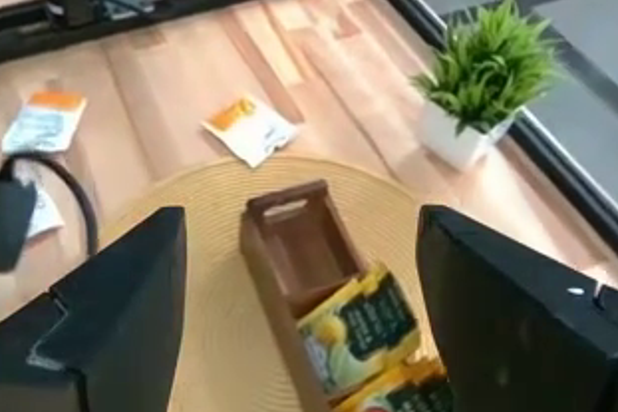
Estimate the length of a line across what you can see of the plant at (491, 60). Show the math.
True span ≈ 11.1 cm
Endpoints: (439, 106), (538, 20)
Apparent span = sqrt((538 - 439)^2 + (106 - 20)^2) = 131 px
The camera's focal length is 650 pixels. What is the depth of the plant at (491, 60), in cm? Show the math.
Depth = focal length * true span / apparent span = 650 * 11.1 / 131 = 55.1 cm
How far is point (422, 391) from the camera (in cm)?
41.3
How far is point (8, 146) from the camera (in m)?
0.63
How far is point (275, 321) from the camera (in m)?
0.50
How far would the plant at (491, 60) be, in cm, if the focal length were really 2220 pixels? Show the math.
Depth = focal length * true span / apparent span = 2220 * 11.1 / 131 = 188.1 cm
